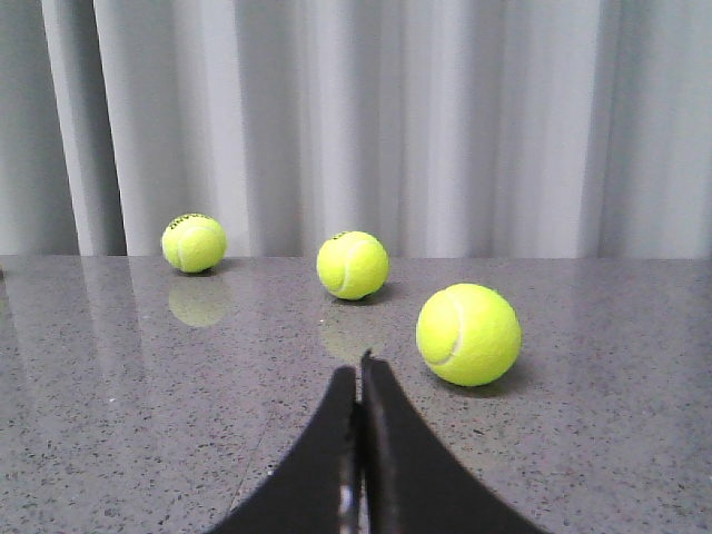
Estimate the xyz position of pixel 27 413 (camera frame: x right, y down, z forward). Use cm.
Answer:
(-20.0, 9.8, 33.9)

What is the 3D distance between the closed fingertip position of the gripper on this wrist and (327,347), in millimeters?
307

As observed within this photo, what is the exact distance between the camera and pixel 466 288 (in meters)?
0.356

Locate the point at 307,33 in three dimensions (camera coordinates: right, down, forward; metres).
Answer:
(-0.051, -0.251, 0.628)

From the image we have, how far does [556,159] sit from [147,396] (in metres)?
0.503

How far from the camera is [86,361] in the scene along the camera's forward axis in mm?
408

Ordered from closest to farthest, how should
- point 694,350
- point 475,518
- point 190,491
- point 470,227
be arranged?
point 475,518
point 190,491
point 694,350
point 470,227

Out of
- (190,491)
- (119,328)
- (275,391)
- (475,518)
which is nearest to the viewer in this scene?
(475,518)

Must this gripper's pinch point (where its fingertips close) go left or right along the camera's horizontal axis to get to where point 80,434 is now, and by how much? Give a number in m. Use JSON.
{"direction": "left", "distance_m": 0.159}

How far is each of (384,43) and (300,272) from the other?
0.276 meters

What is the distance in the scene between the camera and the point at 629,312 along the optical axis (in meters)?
0.477

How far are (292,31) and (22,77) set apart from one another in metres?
0.339

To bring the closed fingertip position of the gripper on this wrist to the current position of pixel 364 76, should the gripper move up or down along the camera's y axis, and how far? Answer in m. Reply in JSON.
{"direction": "up", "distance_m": 0.235}

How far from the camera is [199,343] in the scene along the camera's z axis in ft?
1.423

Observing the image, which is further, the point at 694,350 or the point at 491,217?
the point at 491,217

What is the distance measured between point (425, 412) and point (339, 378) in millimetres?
241

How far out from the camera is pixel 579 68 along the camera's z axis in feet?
1.955

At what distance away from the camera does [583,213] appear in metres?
0.639

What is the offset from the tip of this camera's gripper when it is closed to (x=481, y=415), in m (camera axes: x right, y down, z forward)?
(0.073, 0.064, 0.209)

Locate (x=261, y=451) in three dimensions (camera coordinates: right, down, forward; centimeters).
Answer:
(-4.9, 10.6, 29.7)

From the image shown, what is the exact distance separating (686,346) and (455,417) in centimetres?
20.8

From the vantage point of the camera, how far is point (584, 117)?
1.990ft

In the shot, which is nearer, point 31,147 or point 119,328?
point 119,328

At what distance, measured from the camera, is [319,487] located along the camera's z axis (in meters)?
0.071

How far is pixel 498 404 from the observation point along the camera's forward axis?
33.7 cm

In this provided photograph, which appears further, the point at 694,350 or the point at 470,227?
the point at 470,227

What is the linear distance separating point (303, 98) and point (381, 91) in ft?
0.307
